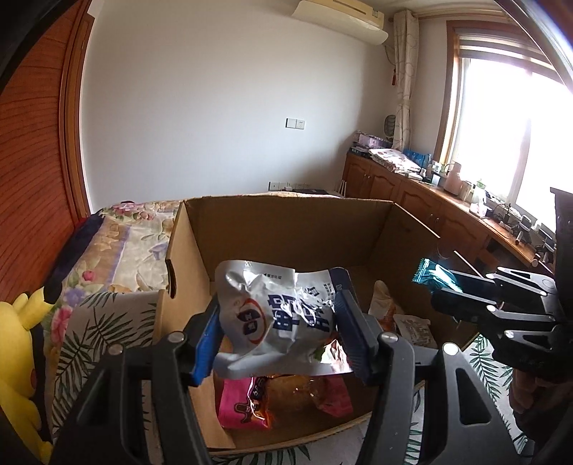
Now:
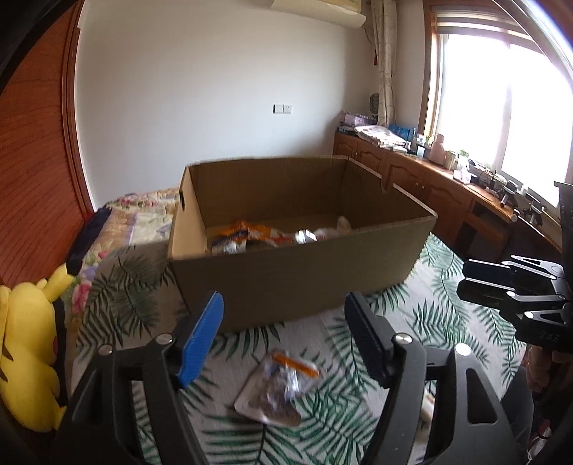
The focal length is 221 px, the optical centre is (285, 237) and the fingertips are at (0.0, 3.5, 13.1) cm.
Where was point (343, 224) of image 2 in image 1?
[381, 289]
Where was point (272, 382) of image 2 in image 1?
out of view
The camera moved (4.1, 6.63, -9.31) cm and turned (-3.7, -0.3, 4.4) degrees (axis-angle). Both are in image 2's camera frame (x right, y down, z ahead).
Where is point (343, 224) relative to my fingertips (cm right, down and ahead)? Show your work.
In image 1: (381, 289)
Lens distortion: too large to triangulate
Depth by eye ~ 36.9 cm
Right of the camera ~ 10.1 cm
Down from the camera ~ -2.3 cm
Offset = (right, down, depth) - fingertips = (10.1, -2.3, 36.9) - (0.0, 3.5, 13.1) = (10.1, -5.8, 23.8) cm
Would closing now pinch that exact spot? no
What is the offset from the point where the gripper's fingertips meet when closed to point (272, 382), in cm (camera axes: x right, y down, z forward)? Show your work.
In image 1: out of view, so can't triangulate
Depth by eye ~ 17.2 cm
Right of the camera ~ -1.2 cm
Down from the camera ~ 13.5 cm
Offset = (right, down, depth) - fingertips = (-1.2, 13.5, 17.2) - (0.0, 3.5, 13.1) = (-1.2, 10.0, 4.1) cm
Would closing now pinch that exact spot? no
